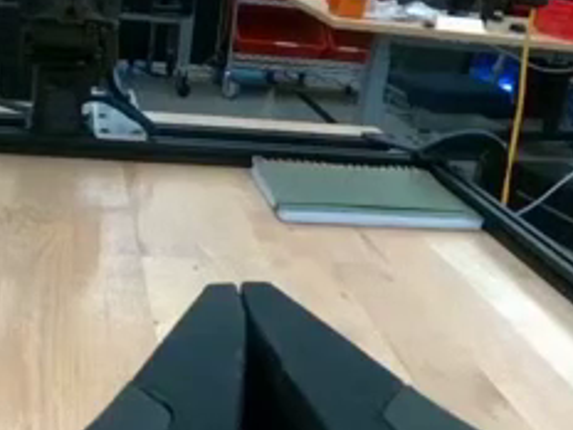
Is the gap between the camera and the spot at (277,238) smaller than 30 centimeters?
No.
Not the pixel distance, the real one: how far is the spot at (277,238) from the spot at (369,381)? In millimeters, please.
538
